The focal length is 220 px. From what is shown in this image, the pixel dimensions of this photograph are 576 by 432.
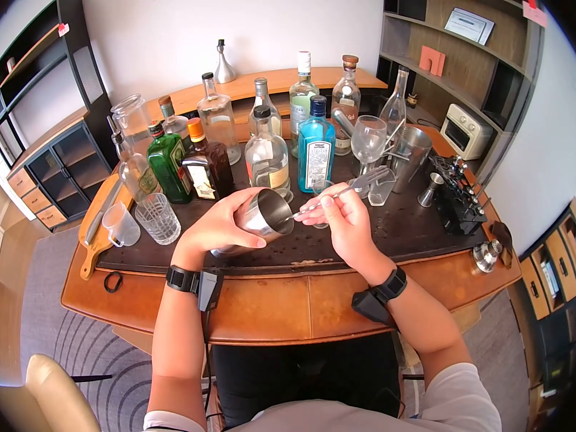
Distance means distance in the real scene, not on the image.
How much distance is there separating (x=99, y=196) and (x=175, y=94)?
754mm

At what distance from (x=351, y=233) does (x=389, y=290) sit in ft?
0.366

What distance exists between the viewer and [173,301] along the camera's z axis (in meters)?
0.294

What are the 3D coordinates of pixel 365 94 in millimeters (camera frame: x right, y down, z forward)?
(555, -854, 1329)

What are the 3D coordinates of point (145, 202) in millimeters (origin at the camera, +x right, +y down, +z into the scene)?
(-319, -29, 424)

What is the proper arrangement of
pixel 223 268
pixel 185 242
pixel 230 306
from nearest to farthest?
pixel 185 242 → pixel 230 306 → pixel 223 268

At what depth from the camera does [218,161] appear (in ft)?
1.585

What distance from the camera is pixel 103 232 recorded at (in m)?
0.438

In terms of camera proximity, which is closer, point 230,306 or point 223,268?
point 230,306

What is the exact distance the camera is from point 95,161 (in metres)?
2.106

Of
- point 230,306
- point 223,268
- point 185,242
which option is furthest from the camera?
point 223,268

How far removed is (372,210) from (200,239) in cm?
39.6

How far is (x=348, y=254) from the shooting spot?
0.306 meters

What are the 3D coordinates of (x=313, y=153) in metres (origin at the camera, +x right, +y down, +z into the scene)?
(0.054, -0.130, 0.448)

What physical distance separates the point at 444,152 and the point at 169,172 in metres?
0.900

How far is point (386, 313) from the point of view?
30.4 centimetres

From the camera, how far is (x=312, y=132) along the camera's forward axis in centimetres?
43.6

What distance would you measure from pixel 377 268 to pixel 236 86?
140.5 cm

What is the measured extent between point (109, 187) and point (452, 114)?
5.698ft

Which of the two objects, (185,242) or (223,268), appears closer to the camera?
(185,242)

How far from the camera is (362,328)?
13.70 inches

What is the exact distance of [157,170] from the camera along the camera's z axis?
43.3 cm
